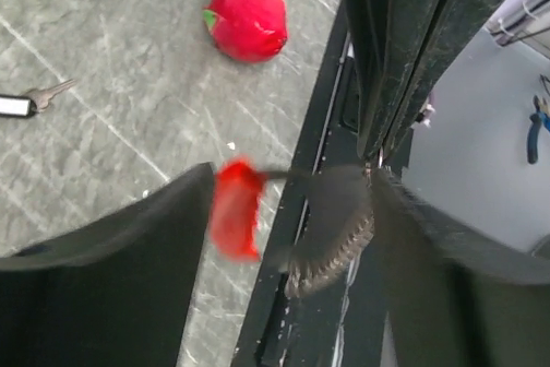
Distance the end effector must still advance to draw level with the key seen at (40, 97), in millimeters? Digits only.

196

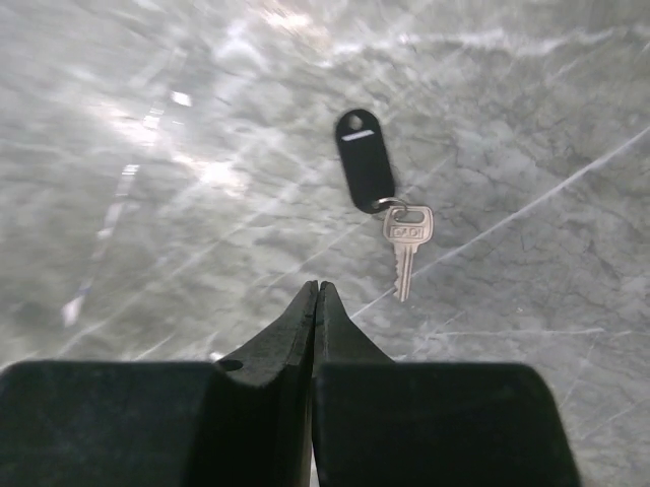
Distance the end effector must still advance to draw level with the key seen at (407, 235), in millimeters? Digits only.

51

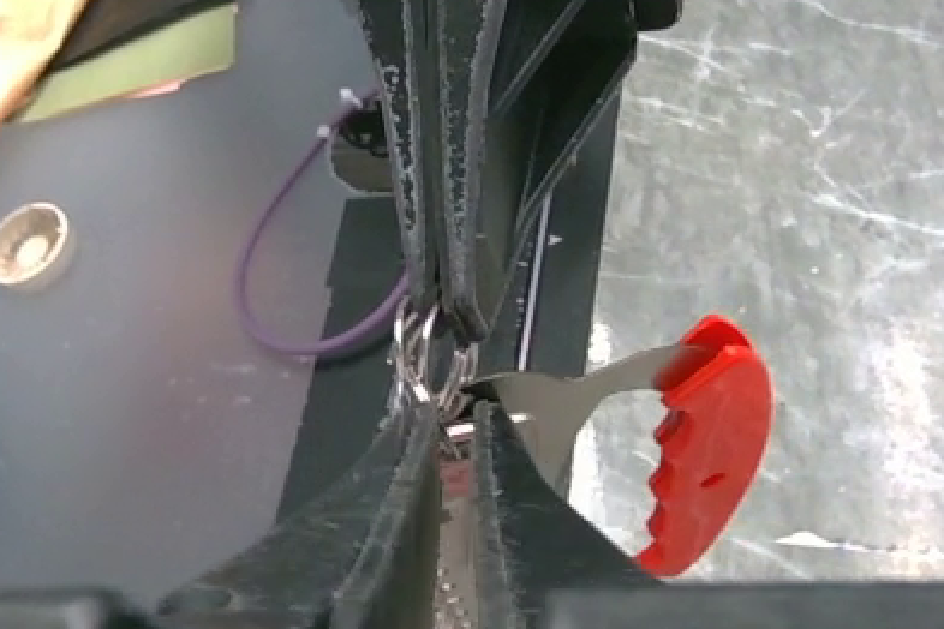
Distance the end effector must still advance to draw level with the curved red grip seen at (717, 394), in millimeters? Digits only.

28

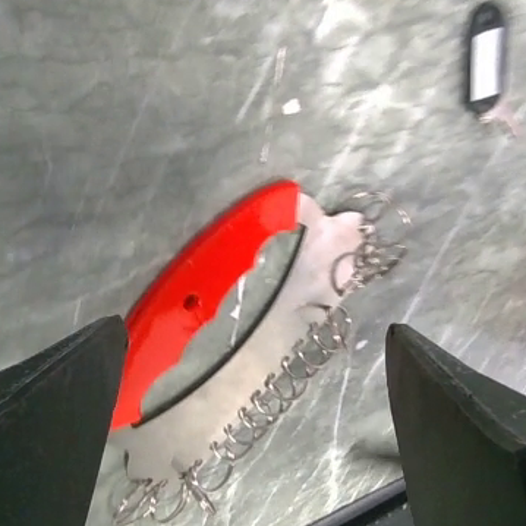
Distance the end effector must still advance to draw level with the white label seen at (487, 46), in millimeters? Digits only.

153

